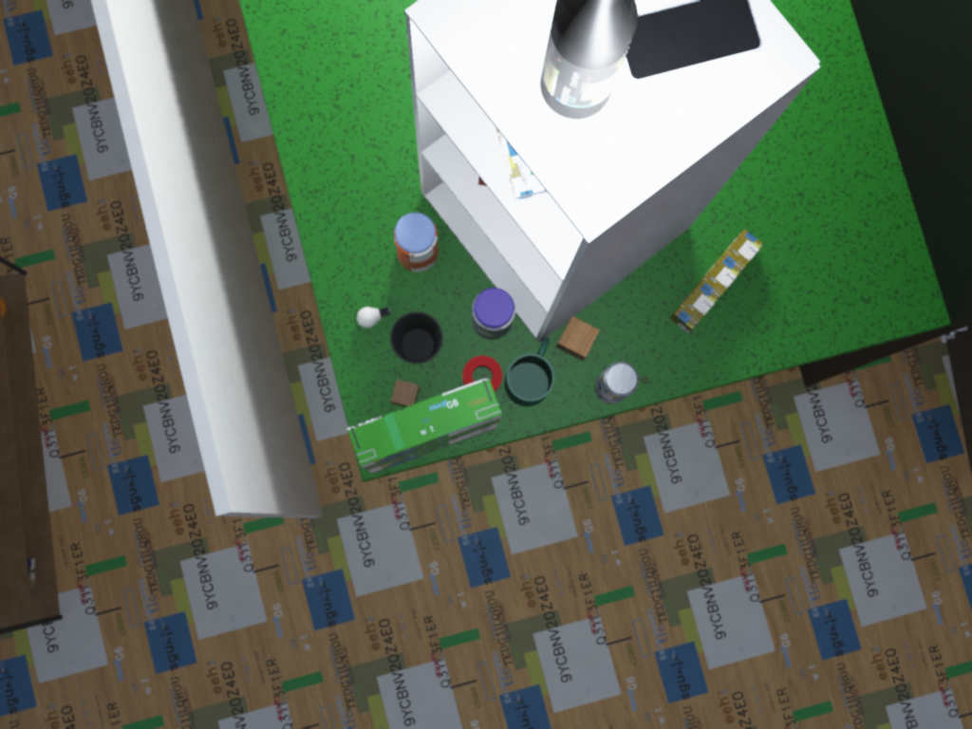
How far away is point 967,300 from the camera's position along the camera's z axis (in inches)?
78.72

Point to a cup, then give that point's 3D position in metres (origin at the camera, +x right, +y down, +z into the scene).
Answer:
(416, 337), at (-0.112, -0.043, 2.052)

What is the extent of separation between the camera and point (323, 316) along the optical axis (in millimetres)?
2057

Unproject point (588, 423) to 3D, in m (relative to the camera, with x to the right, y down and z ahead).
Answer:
(0.233, 0.135, 2.928)

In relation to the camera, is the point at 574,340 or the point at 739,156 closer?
the point at 739,156

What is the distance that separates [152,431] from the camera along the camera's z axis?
2899mm

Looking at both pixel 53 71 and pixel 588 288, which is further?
pixel 53 71

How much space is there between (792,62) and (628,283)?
76.0 cm

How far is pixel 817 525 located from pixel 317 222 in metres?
1.45

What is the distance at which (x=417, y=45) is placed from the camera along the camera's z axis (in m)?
1.43

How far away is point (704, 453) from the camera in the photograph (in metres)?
2.93

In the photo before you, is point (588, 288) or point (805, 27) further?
point (805, 27)

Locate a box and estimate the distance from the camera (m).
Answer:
[716, 281], 2.034 m

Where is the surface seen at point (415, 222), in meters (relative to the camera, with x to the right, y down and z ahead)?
(-0.106, -0.213, 1.927)

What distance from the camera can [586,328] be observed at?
2016 mm

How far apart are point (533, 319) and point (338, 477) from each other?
99.2 centimetres

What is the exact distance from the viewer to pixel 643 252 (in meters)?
1.90

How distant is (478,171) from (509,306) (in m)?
0.40

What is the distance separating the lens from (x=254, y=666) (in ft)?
9.32
